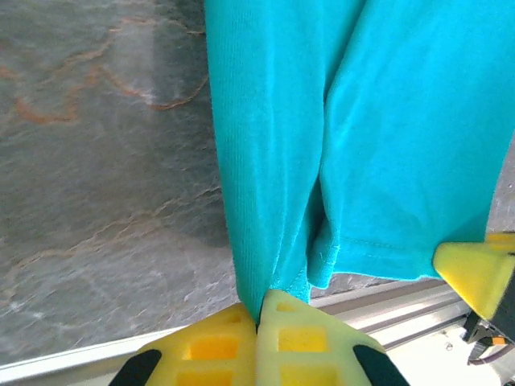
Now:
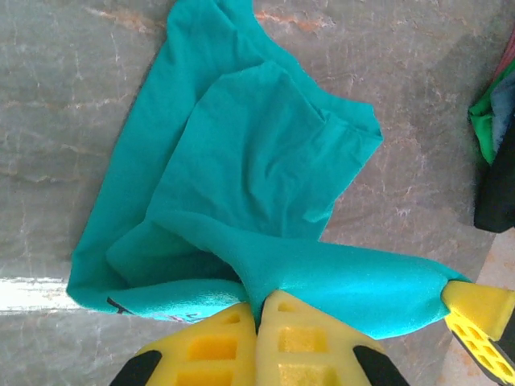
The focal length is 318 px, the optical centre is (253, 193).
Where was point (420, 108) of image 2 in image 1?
out of view
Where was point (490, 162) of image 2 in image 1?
out of view
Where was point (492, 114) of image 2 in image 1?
out of view
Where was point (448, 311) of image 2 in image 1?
moved
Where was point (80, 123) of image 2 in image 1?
out of view
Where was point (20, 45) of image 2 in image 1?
out of view
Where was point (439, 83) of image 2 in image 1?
out of view
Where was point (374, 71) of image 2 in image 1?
out of view
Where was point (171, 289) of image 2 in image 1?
out of view
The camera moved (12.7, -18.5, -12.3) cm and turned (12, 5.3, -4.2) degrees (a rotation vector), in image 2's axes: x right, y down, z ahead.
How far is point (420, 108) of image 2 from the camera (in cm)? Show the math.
Same point in image 1: out of view, so can't triangulate
Estimated depth ≈ 36.8 cm
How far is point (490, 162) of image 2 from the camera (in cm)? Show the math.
Same point in image 1: out of view, so can't triangulate
Estimated depth ≈ 46.6 cm
